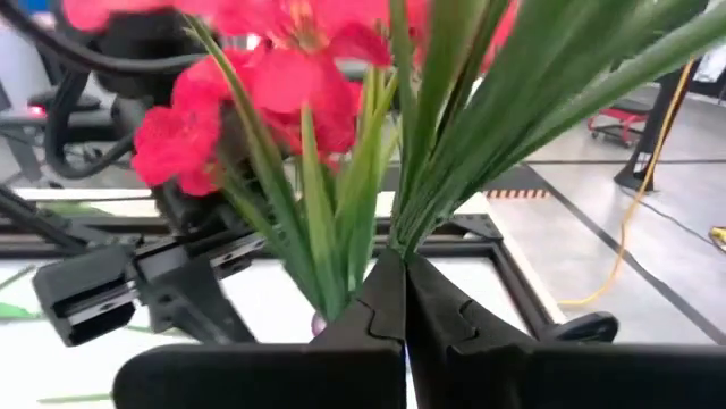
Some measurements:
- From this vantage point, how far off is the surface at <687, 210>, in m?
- about 2.12 m
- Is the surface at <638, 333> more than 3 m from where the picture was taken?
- no
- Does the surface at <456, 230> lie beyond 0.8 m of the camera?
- no
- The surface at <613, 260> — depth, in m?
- about 1.73 m
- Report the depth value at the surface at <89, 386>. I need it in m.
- about 0.29 m
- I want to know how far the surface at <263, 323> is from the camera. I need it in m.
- about 0.35 m
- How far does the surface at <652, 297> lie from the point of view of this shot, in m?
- about 1.53 m
